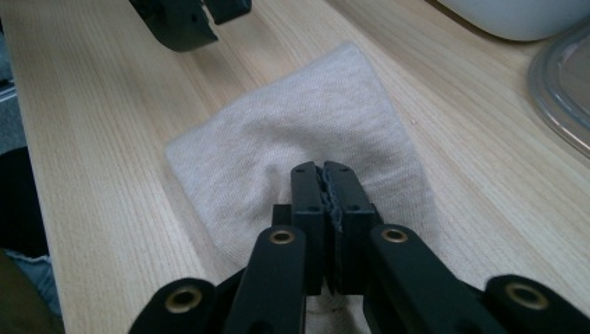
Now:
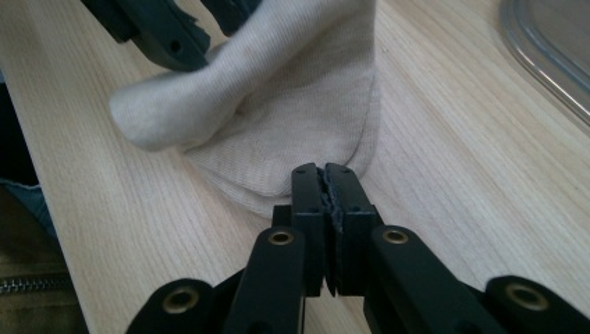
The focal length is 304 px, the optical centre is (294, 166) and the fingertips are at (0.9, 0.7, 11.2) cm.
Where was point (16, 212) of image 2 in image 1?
[18, 286]
